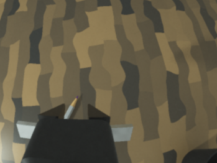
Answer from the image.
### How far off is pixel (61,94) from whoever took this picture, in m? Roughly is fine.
0.29 meters

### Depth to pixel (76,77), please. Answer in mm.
301 millimeters

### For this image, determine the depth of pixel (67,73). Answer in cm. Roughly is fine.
30 centimeters

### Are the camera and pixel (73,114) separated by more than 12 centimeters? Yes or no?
yes

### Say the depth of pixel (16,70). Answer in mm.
301 millimeters

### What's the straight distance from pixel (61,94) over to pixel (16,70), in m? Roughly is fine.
0.12 meters

